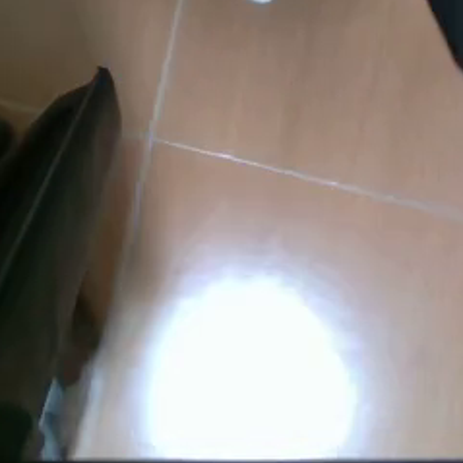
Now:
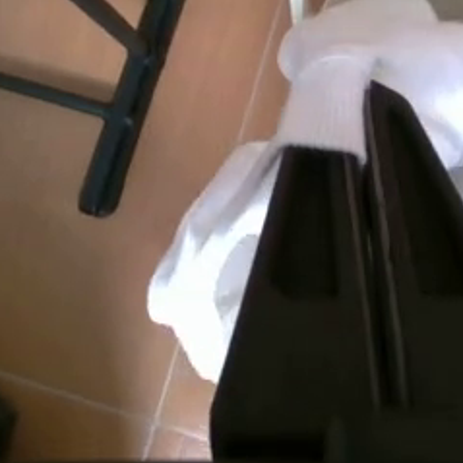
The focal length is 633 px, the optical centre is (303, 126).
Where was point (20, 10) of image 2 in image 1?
out of view
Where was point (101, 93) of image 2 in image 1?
out of view
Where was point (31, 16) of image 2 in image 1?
out of view
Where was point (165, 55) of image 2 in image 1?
out of view
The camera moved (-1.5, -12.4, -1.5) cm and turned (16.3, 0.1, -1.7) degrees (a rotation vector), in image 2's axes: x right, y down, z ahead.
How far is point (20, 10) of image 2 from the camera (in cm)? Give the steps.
Same point in image 1: out of view, so can't triangulate
Estimated depth ≈ 79.3 cm
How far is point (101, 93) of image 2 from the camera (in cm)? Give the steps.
Same point in image 1: out of view, so can't triangulate
Estimated depth ≈ 77.3 cm
